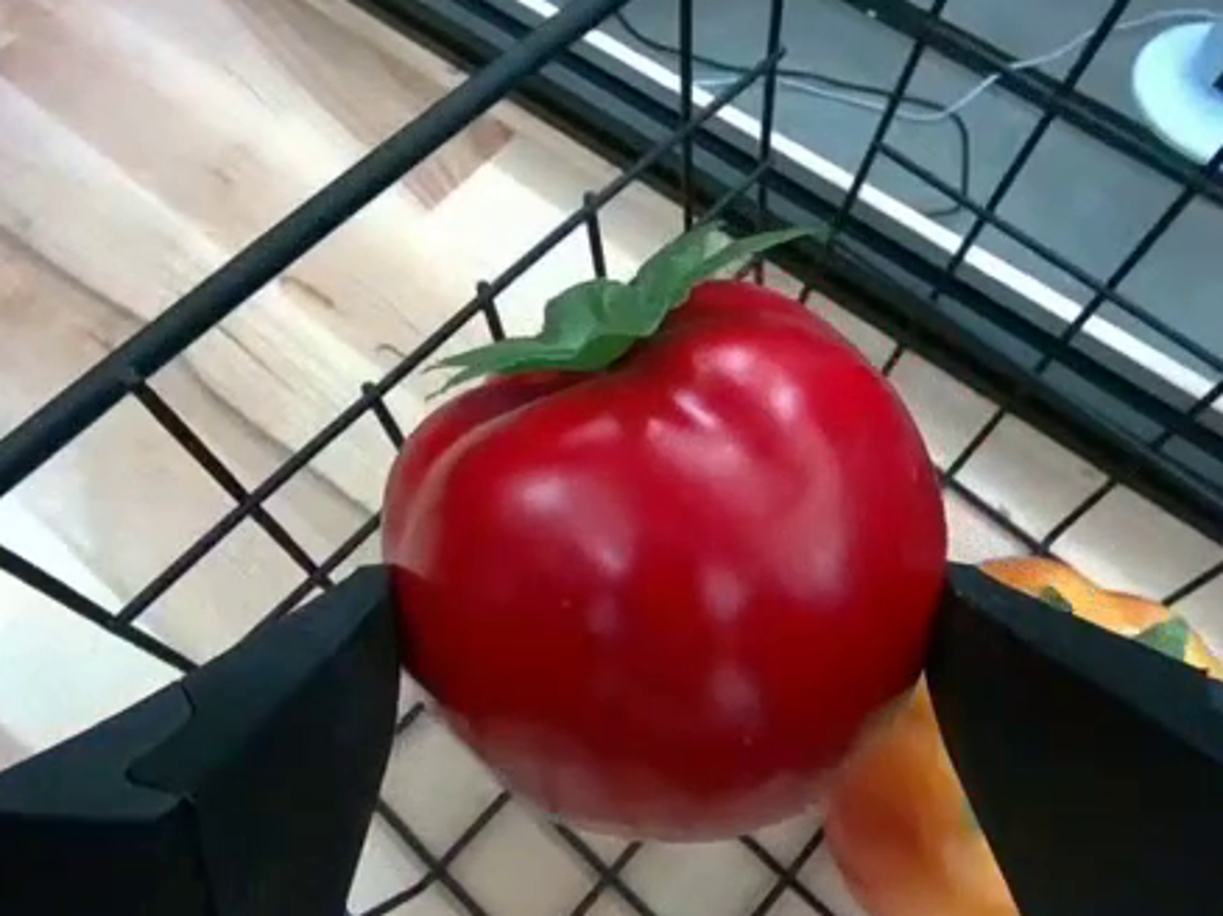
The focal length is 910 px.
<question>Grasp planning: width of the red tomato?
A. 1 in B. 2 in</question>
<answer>B</answer>
